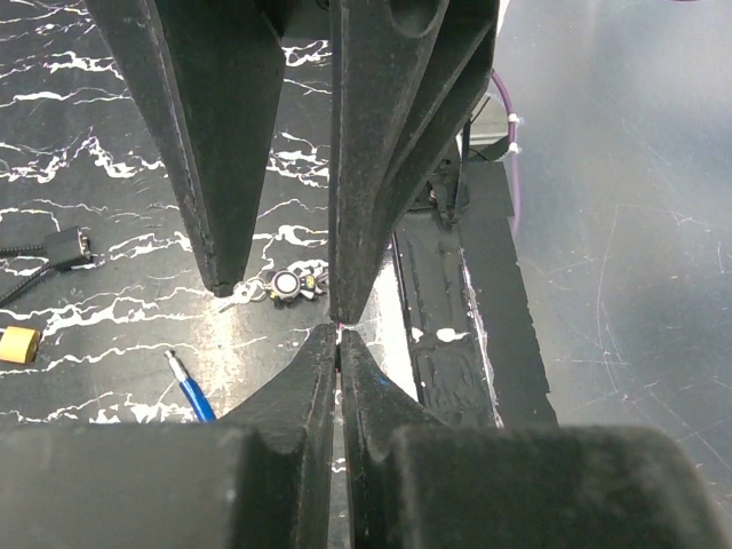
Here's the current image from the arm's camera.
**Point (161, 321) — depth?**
It's about 44.6 centimetres away.

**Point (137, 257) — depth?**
It's about 46.3 centimetres away.

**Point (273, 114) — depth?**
It's about 14.4 centimetres away.

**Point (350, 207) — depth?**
It's about 10.5 centimetres away.

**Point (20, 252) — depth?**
It's about 45.1 centimetres away.

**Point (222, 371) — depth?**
It's about 43.8 centimetres away.

